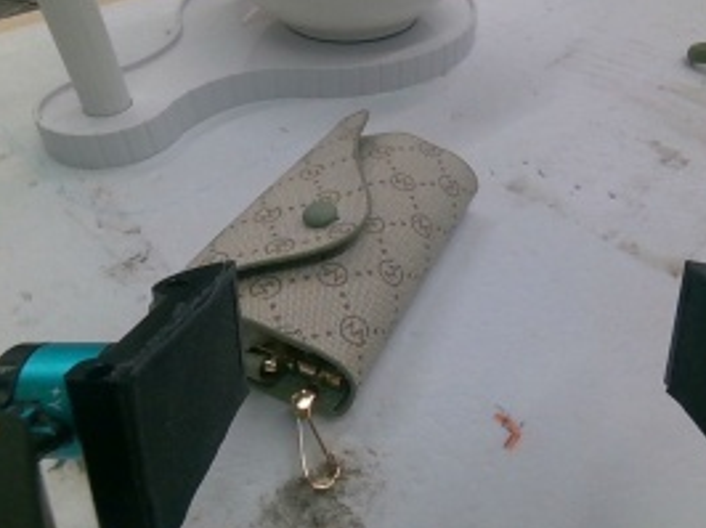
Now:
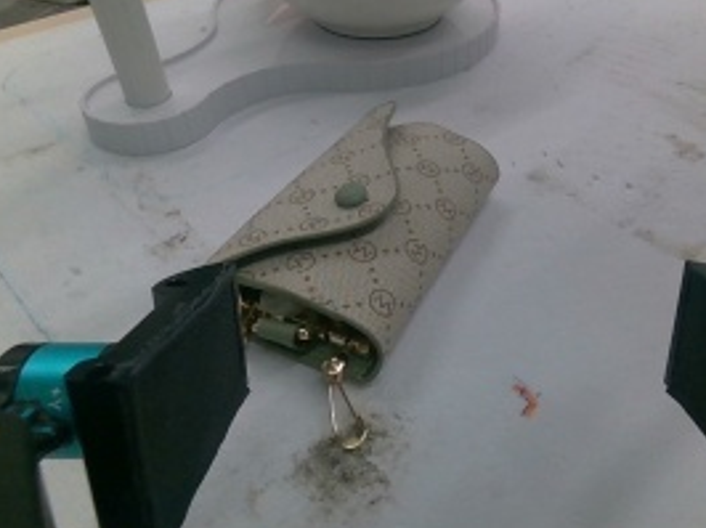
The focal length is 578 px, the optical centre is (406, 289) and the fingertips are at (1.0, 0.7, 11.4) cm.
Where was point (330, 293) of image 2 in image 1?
[298, 321]
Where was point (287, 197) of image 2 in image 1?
[253, 216]
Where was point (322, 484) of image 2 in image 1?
out of view
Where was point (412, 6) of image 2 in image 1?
[387, 7]
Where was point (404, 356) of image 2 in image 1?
[378, 387]
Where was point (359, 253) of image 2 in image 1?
[329, 276]
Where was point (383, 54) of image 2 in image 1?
[356, 58]
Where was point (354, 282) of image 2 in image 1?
[324, 308]
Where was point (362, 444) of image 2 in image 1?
[334, 484]
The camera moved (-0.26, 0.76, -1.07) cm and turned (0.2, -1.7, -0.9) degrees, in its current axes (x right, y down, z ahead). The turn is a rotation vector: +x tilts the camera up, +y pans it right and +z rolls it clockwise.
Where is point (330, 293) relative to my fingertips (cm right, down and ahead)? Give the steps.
Same point in image 1: (298, 321)
Lens distortion: small
With the camera's turn undone = (298, 321) rotated by (-0.2, 1.7, 0.9) degrees = (315, 321)
Parallax in y = 321 - 293 = 28 px
Pixels from centre = 321 - 289 = 32 px
Depth = (focal length * move down - pixels from centre * move ahead) / parallax = (578 * 0.76 - 32 * (-1.07)) / 28 = (439.28 - (-34.24)) / 28 = 473.52 / 28 = 16.9 cm
Right of the camera = (x - centre x) * depth / focal length = (330 - 406) * 16.9 / 578 = -2.2 cm
Down from the camera = (y - centre y) * depth / focal length = (293 - 289) * 16.9 / 578 = 0.1 cm
Offset = (right, down, depth) - fingertips = (-2.2, 0.1, 16.9) - (1.0, 0.7, 11.4) = (-3.2, -0.6, 5.5) cm
Between the fingers? no
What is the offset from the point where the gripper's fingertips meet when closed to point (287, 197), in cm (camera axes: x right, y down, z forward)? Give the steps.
Same point in image 1: (253, 216)
Lens distortion: small
With the camera's turn undone = (253, 216) rotated by (-0.2, 1.7, 0.9) degrees = (272, 216)
Parallax in y = 216 - 197 = 19 px
Pixels from centre = 216 - 289 = -73 px
Depth = (focal length * move down - pixels from centre * move ahead) / parallax = (578 * 0.76 - (-73) * (-1.07)) / 19 = (439.28 - 78.11) / 19 = 361.17 / 19 = 19.0 cm
Right of the camera = (x - centre x) * depth / focal length = (287 - 406) * 19.0 / 578 = -3.9 cm
Down from the camera = (y - centre y) * depth / focal length = (197 - 289) * 19.0 / 578 = -3.0 cm
Offset = (right, down, depth) - fingertips = (-3.9, -3.0, 19.0) - (1.0, 0.7, 11.4) = (-4.9, -3.7, 7.6) cm
Between the fingers? no
